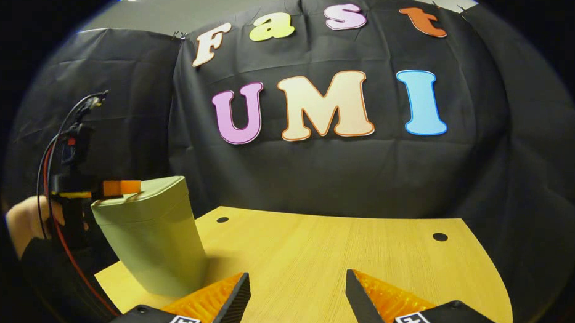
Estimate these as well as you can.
(1) Find the depth of the bin near (156, 239). (Unit: cm) Tell me briefly.
Solution: About 31.2 centimetres from the camera.
(2) Identify the one closer to the camera: the desktop near (335, 257) or the spot at pixel (256, 96). Tell me briefly.
Solution: The desktop near (335, 257).
(3) The spot at pixel (341, 227) — depth in cm? Tell me briefly.
Solution: 66.4 centimetres.
(4) Depth of the spot at pixel (393, 184) from the viewer in cm? Tell me briefly.
Solution: Close to 69.8 centimetres.
